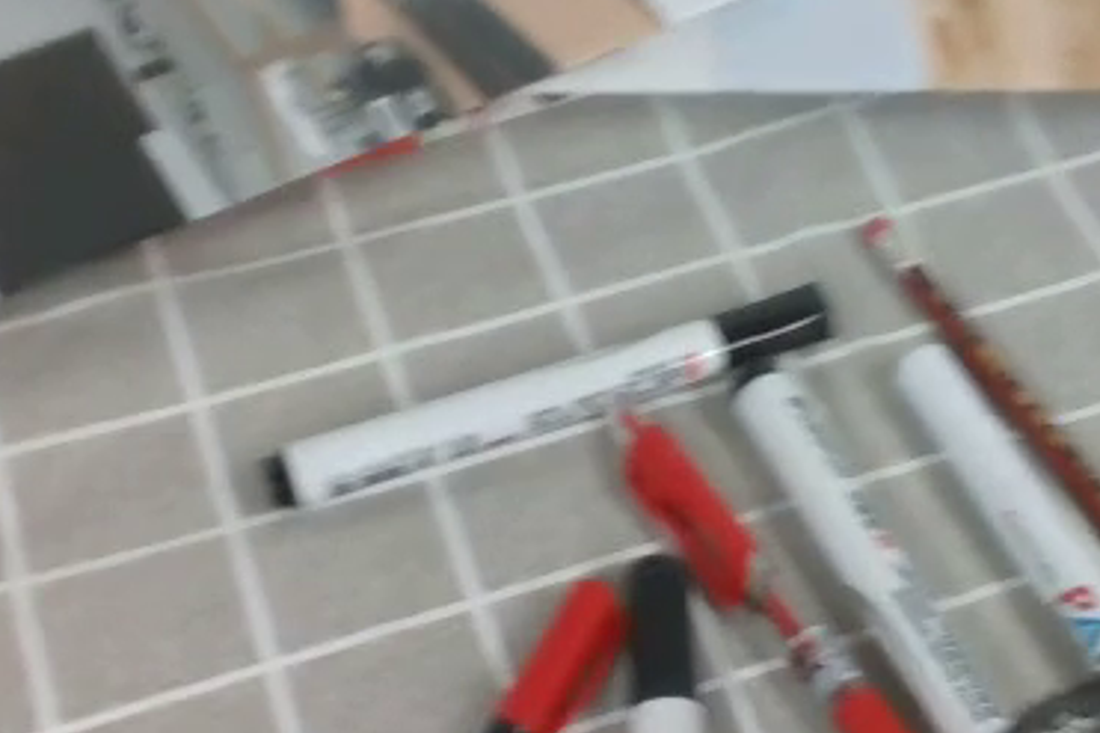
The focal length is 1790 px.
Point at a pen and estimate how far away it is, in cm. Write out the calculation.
Pixel: (348, 461)
Edges: (272, 485), (827, 314)
Span in the image = √((827 − 272)² + (485 − 314)²) = 581 px
True span ≈ 14.4 cm
Depth = focal length × true span ÷ span in the image = 1790 × 14.4 ÷ 581 = 44.4 cm
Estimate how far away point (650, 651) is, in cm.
39.8
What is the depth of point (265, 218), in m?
0.48
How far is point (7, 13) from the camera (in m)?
0.49
